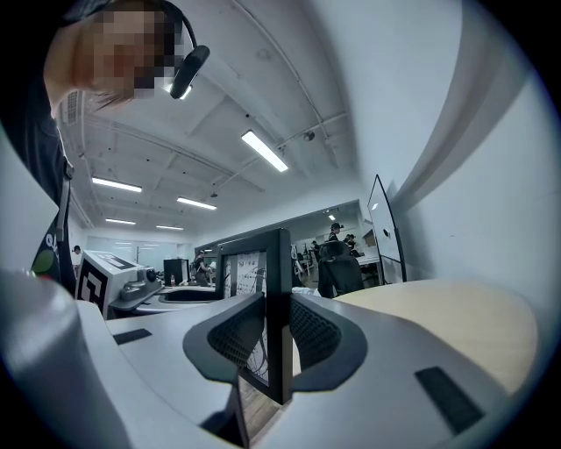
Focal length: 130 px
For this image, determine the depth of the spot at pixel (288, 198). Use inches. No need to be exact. 156 in
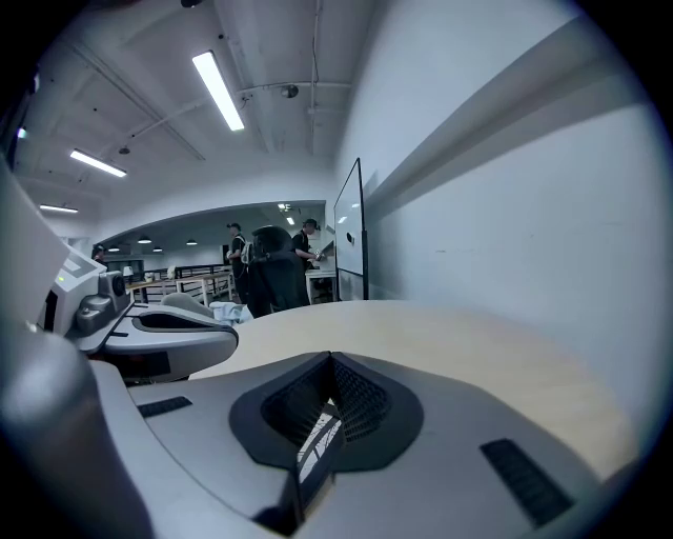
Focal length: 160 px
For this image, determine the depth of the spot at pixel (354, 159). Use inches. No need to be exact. 60 in
